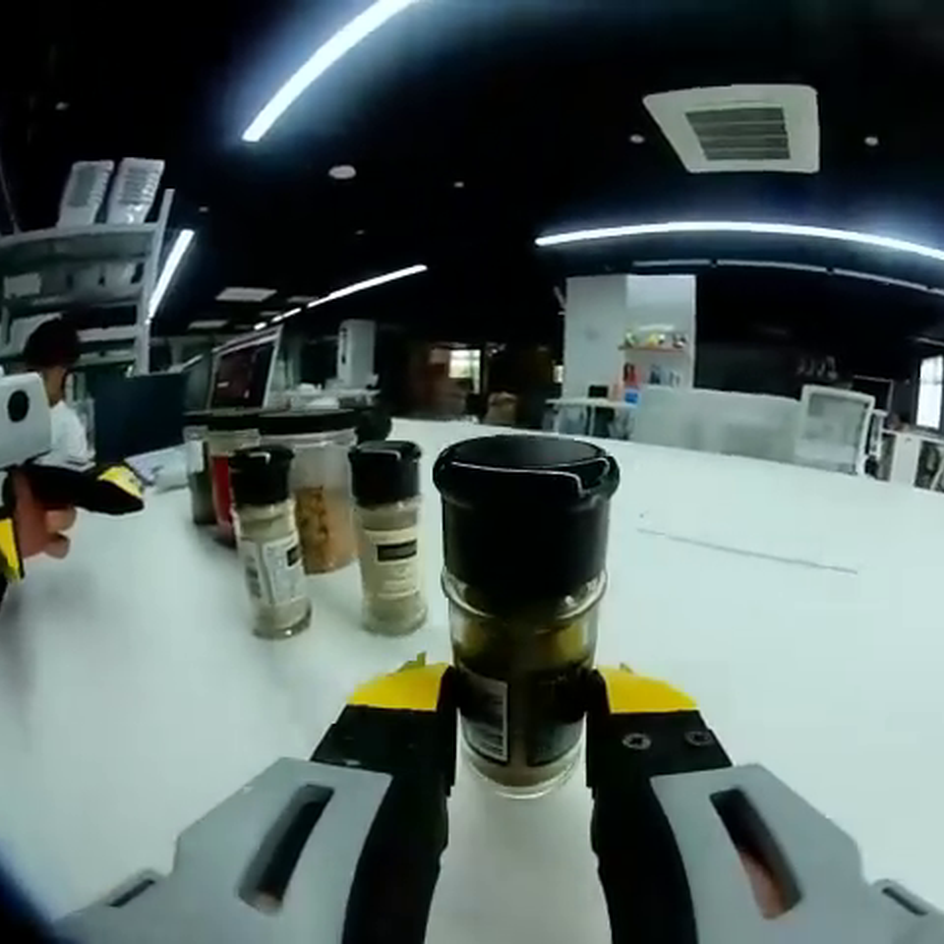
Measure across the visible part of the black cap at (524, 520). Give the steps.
Real size ~ 3.5 cm
Edge pixels: (443, 520), (606, 520)
Size in pixels = 606 - 443 = 163 px
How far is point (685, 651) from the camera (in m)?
0.211
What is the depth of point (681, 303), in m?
3.644
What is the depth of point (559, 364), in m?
5.331
